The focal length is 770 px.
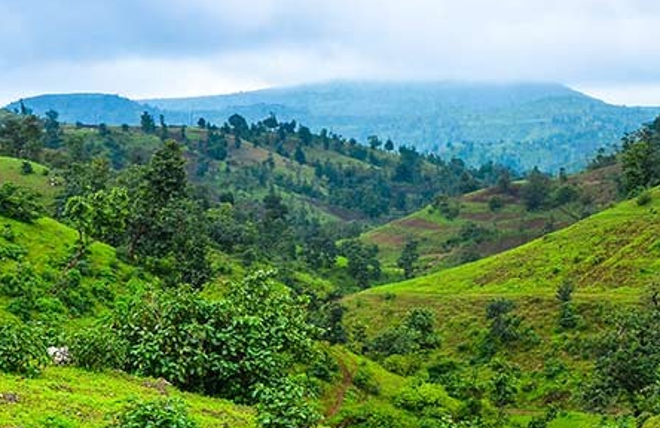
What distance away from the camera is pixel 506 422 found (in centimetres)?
6511

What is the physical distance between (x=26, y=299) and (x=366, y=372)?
24.4 metres

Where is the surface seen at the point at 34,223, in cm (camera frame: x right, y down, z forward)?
(-2444, 74, 7237)

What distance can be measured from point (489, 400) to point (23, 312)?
40.3m

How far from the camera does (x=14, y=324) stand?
2171cm

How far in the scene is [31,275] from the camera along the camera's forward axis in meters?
61.4

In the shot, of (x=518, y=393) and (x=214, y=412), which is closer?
(x=214, y=412)

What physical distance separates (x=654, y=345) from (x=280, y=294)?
52879mm

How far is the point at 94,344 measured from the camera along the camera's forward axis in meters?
23.2

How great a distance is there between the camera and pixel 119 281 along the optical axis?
69.4 metres

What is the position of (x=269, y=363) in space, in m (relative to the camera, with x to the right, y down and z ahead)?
(-1.60, 4.34, 23.44)

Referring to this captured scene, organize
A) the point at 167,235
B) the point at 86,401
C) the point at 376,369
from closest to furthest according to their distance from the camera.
the point at 86,401 < the point at 376,369 < the point at 167,235

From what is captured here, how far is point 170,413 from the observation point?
13.5 metres

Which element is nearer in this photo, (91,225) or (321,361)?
(321,361)

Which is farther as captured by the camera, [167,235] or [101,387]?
[167,235]

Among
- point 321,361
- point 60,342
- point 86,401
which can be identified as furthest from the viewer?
point 321,361

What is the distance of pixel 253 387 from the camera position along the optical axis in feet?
74.6

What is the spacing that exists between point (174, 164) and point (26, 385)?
202ft

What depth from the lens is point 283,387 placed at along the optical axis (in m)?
22.3

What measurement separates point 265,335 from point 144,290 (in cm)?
644

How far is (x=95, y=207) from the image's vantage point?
7213cm

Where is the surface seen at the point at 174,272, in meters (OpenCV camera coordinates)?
(-13.89, 5.43, 76.73)

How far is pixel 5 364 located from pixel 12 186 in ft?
188
